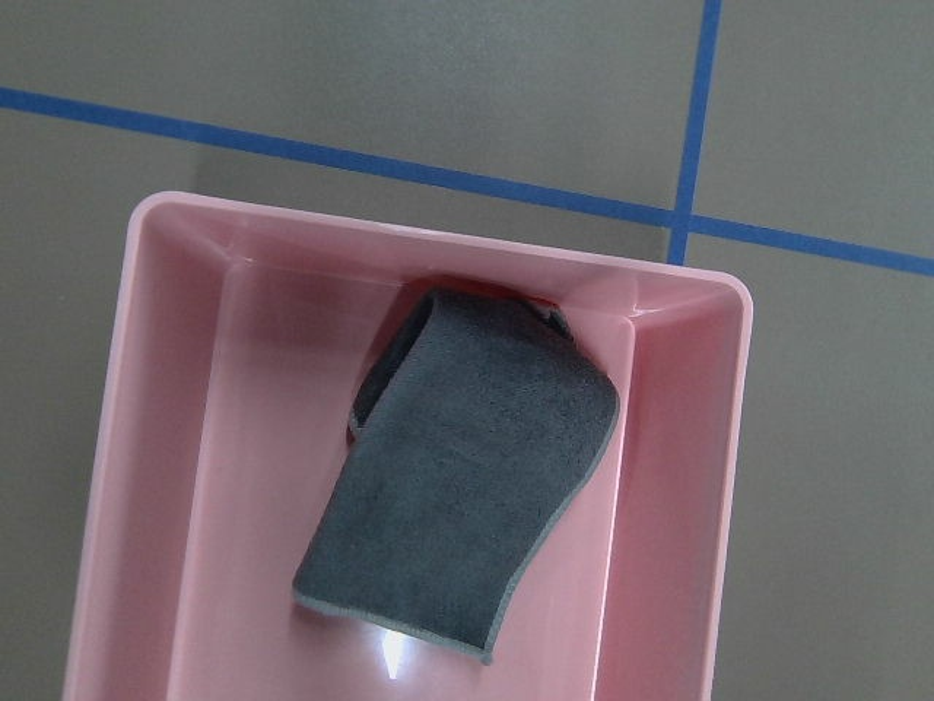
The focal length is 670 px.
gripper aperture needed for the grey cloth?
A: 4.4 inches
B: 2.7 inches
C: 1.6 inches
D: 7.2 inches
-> A
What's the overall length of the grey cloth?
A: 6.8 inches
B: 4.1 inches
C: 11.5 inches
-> A
